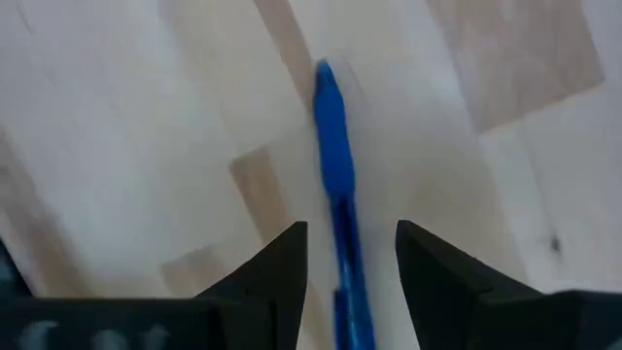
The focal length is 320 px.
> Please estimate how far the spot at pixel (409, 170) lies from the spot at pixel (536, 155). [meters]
0.044 meters.
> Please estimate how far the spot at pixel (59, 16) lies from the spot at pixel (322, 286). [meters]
0.136 meters.
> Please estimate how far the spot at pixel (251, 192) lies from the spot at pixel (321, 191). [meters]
0.026 meters.
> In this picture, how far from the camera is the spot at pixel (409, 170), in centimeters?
11.3 centimeters.
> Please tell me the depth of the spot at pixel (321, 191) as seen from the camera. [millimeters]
115 millimeters.
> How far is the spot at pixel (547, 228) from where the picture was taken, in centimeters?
11.3 centimeters.
